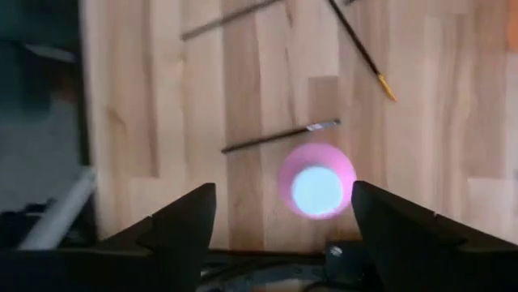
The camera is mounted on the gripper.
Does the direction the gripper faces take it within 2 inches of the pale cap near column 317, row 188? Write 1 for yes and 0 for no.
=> 1
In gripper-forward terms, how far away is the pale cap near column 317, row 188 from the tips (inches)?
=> approximately 1.0 inches
